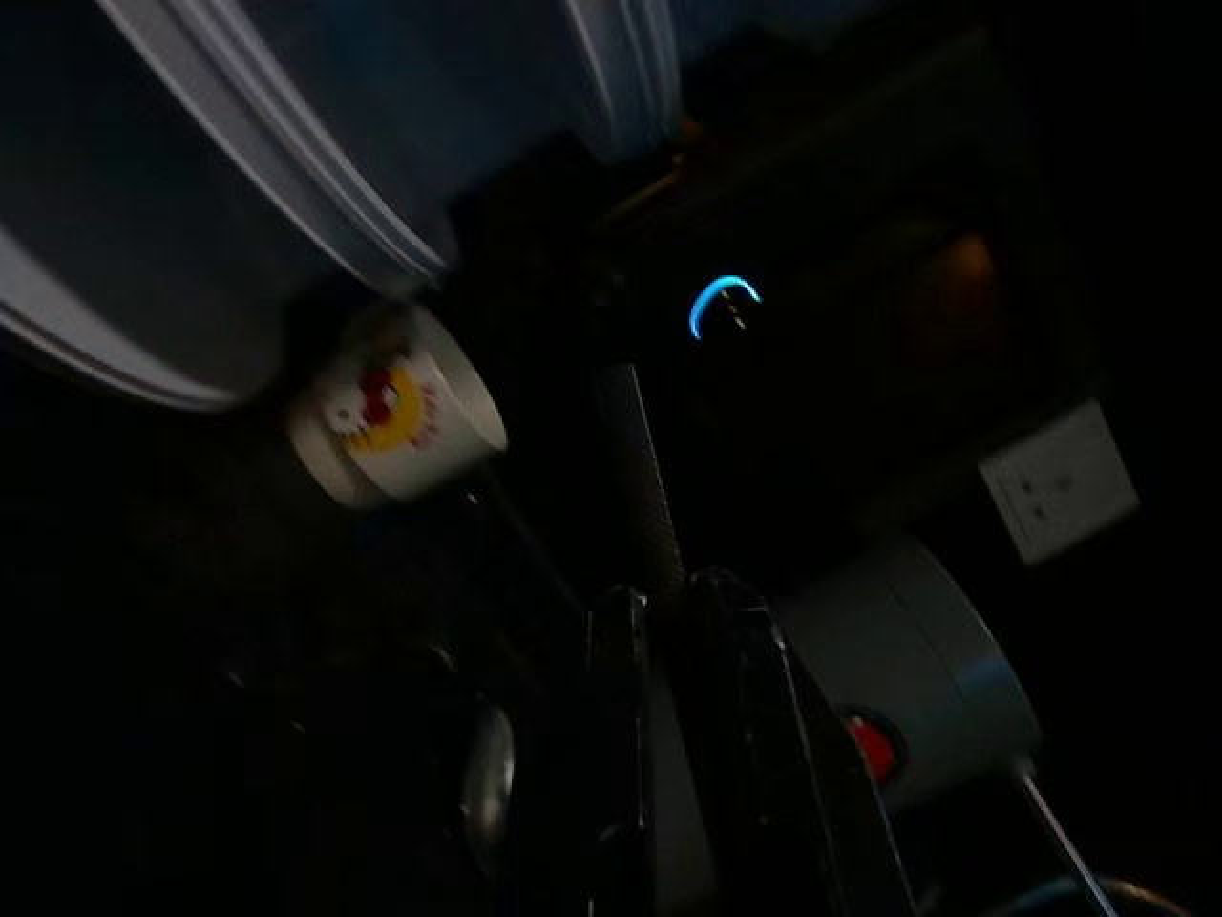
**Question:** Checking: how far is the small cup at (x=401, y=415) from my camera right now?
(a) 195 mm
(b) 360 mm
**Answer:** (b) 360 mm

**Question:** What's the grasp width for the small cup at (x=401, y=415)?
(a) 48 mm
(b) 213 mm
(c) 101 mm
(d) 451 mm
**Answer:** (c) 101 mm

